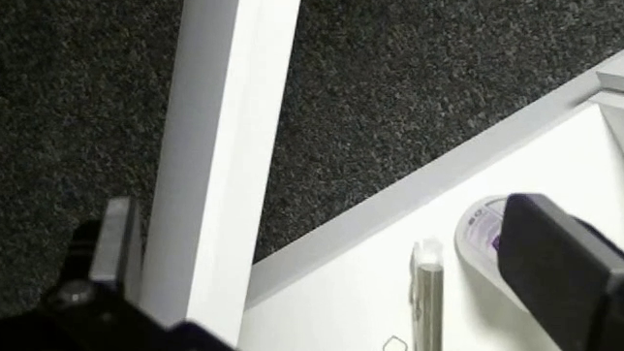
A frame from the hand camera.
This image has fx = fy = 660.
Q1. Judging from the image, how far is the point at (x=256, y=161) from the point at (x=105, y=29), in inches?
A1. 25.6

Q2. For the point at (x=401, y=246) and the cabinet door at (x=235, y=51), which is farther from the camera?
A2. point at (x=401, y=246)

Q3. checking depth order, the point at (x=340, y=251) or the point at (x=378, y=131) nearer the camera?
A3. point at (x=340, y=251)

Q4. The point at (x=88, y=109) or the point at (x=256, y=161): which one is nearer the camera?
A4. point at (x=256, y=161)

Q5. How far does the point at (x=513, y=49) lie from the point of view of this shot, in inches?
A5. 35.3

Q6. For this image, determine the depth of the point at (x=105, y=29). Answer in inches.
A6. 30.7

